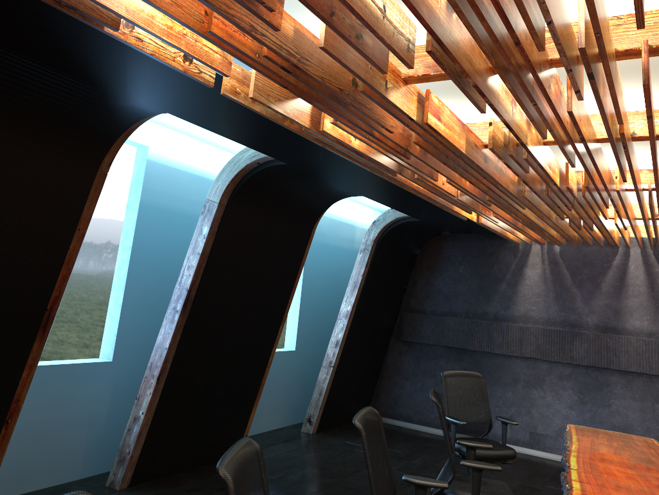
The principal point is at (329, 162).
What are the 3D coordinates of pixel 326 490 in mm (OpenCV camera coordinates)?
(-29, 3284, 5668)

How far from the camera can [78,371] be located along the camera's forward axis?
534 cm

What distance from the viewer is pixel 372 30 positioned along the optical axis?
2181 millimetres

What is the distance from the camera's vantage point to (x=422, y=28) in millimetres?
3491

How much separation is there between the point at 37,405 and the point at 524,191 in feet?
15.4

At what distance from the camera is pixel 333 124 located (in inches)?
136

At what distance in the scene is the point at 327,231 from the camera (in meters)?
9.31

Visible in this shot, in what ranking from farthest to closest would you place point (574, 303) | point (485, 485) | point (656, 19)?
point (574, 303) → point (485, 485) → point (656, 19)

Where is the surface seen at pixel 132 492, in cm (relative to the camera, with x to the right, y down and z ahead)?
(-178, 298, 510)

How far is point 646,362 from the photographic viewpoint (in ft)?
24.5

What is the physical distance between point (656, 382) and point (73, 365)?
705 cm

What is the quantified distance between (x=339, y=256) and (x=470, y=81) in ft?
24.1

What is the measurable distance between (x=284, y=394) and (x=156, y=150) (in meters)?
4.15

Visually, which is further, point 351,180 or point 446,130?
point 351,180

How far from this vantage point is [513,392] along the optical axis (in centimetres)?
821

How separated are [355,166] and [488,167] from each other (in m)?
1.23

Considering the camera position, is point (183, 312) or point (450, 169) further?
point (183, 312)

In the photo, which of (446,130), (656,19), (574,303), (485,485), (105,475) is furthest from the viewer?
(574,303)

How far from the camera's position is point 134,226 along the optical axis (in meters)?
5.97

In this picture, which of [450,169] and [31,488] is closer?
[450,169]

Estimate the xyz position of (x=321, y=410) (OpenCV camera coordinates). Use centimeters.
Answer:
(-11, 349, 794)

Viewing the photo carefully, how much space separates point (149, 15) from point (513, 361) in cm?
772

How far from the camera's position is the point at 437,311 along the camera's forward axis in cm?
905
